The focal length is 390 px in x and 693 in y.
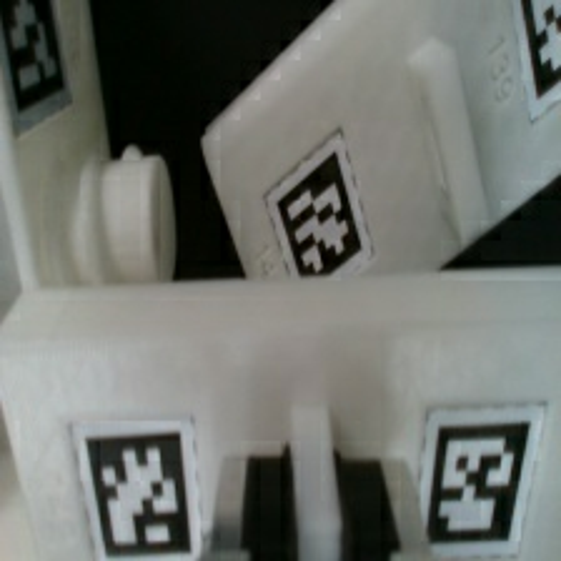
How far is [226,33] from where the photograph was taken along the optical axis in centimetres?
12.3

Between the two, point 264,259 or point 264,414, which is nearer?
point 264,414

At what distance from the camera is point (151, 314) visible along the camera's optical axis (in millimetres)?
75

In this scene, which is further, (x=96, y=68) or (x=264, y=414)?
(x=96, y=68)

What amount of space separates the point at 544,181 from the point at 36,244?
0.449ft

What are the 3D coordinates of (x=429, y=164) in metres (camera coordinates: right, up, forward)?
(0.043, 0.019, 0.116)

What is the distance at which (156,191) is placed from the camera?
10.3 centimetres

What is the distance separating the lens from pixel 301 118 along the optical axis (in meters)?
0.12

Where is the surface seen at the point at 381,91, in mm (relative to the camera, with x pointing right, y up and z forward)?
(28, 30, 113)

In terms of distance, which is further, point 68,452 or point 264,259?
point 264,259

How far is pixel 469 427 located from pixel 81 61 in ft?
0.38

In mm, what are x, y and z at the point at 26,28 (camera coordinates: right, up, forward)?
(-62, 33, 95)

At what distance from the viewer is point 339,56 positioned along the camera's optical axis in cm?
11.2

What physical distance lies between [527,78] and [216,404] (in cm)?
9.8

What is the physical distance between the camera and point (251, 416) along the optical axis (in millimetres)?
76

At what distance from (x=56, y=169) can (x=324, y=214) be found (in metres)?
0.07

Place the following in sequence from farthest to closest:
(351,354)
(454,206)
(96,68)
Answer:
(96,68) > (454,206) > (351,354)

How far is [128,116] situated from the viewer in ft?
0.43

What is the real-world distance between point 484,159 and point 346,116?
4.1cm

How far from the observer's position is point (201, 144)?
0.13 meters

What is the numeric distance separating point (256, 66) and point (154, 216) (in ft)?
0.15

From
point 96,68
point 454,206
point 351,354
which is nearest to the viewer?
point 351,354

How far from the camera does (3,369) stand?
72 mm
